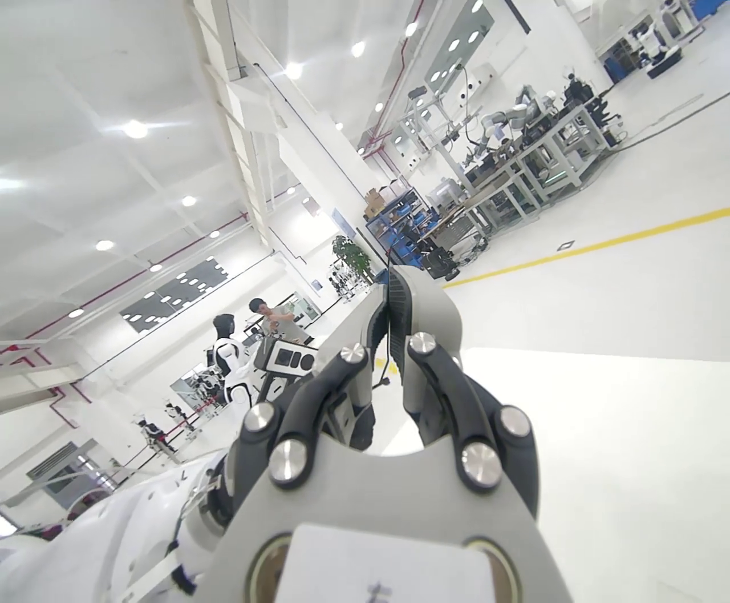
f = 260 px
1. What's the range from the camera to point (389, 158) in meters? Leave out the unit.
8.61
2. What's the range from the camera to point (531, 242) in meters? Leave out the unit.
2.93
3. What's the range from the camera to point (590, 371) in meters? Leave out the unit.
0.39
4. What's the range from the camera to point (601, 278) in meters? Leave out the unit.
1.64
